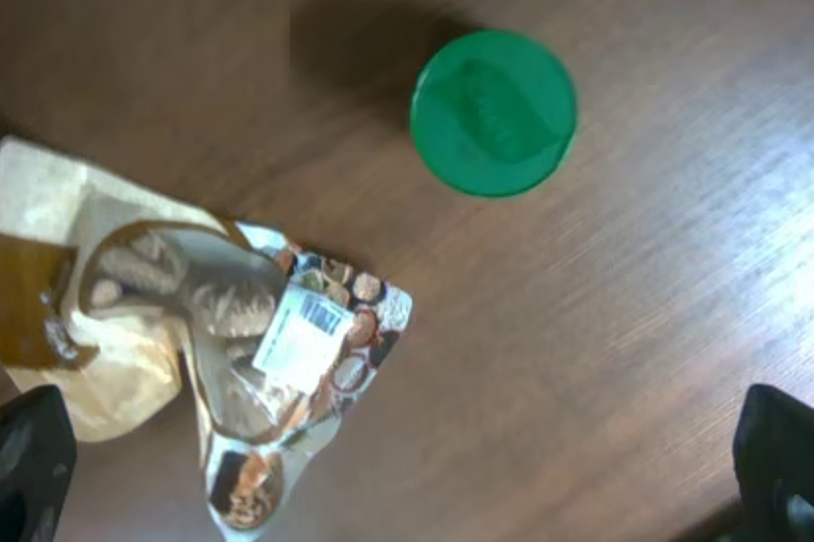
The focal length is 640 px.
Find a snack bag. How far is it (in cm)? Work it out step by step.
Location: (129, 284)
Edges: (110, 438), (212, 214)
Apparent span = √((212 − 110)² + (438 − 214)²) = 246 px
True span ≈ 11.8 cm
Distance from the camera = focal length × true span ÷ apparent span = 640 × 11.8 ÷ 246 = 30.7 cm
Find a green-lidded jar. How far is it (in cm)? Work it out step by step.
Location: (491, 99)
Edges: (410, 113), (576, 113)
Apparent span = 576 − 410 = 166 px
True span ≈ 6.4 cm
Distance from the camera = focal length × true span ÷ apparent span = 640 × 6.4 ÷ 166 = 24.7 cm
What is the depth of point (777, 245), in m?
0.342
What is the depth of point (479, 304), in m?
0.354
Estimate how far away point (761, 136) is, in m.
0.329
